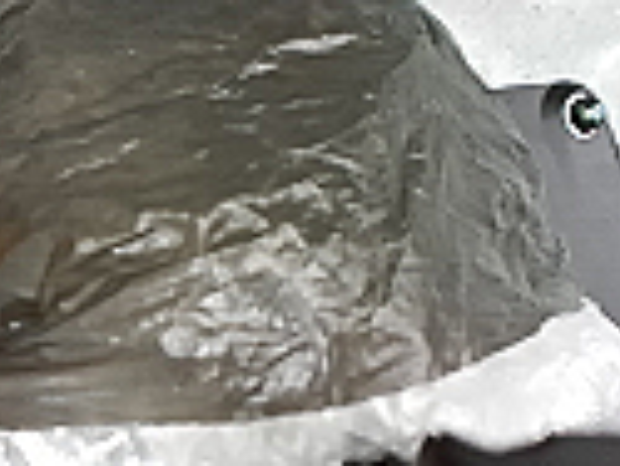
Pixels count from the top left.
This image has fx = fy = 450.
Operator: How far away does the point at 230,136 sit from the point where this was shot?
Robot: Its depth is about 15.0 cm.
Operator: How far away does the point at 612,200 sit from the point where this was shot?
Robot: Its depth is about 54.1 cm.
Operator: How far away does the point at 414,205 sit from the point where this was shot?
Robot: Its depth is about 15.2 cm.
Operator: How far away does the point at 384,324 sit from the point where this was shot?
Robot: Its depth is about 13.3 cm.
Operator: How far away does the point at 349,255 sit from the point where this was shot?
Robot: Its depth is about 13.8 cm.
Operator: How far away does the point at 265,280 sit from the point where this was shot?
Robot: Its depth is about 13.2 cm.
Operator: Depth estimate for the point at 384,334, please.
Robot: Around 13.2 cm.
